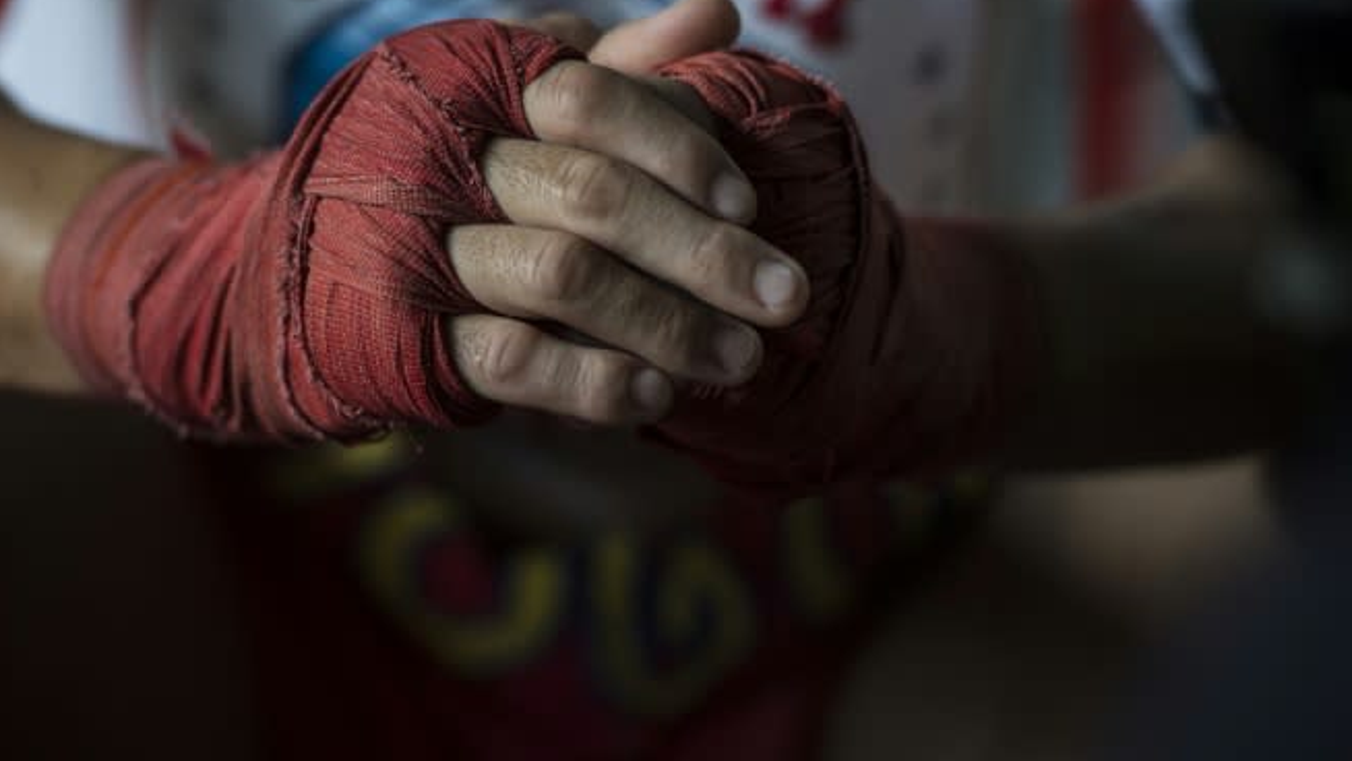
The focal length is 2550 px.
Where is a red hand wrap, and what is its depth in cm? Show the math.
Position in the image: (302, 253)
Edges: (108, 389), (575, 54)
Apparent size = sqrt((575 - 108)^2 + (389 - 54)^2) = 575 px
Real size: about 16.5 cm
Depth = focal length * real size / apparent size = 2550 * 16.5 / 575 = 73.2 cm
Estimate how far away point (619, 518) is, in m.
1.064
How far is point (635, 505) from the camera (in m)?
1.068
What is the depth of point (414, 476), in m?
1.049
